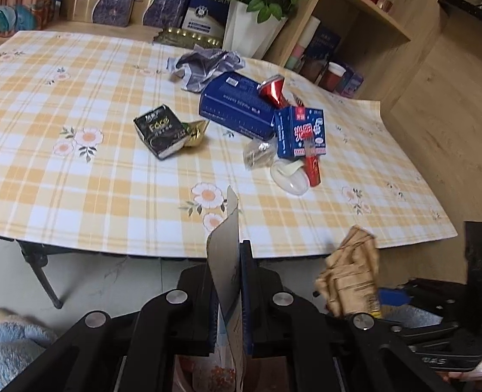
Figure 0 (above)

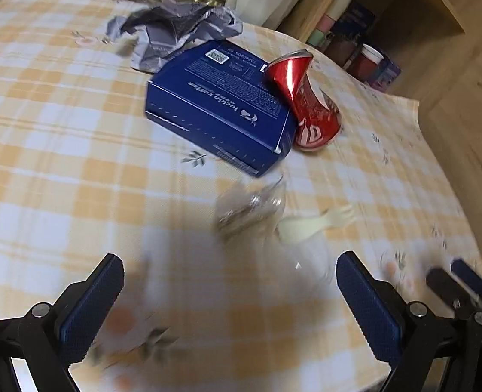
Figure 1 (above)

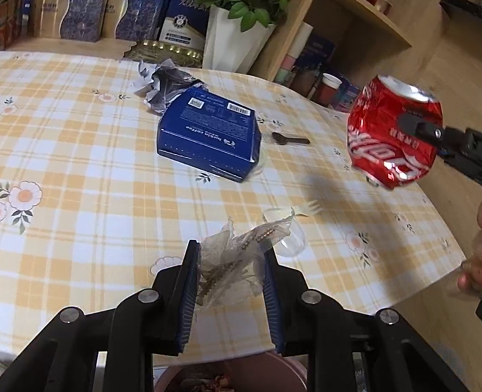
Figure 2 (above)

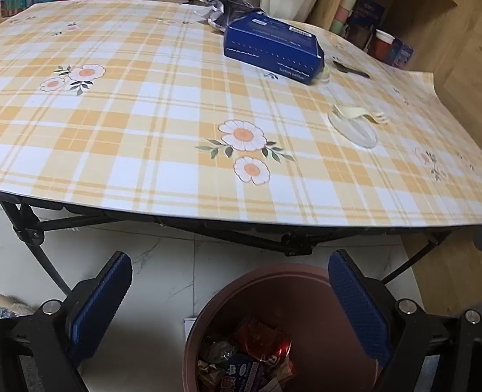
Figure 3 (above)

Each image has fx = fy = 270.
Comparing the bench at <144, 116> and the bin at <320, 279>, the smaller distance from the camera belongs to the bench.
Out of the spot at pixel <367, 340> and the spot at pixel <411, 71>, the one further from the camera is the spot at pixel <411, 71>.
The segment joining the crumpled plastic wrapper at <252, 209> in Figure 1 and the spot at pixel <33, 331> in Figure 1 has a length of 176 mm.
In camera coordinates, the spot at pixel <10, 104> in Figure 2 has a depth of 263 mm.
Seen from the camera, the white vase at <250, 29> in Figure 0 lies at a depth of 623 mm.
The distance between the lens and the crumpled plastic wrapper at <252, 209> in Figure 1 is 210 mm.
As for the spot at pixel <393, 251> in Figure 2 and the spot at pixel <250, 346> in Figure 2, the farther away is the spot at pixel <393, 251> in Figure 2.
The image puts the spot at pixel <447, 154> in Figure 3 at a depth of 345 mm.
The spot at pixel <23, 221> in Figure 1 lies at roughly 126 mm from the camera.
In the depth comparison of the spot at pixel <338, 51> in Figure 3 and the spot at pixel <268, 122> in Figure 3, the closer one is the spot at pixel <268, 122> in Figure 3.
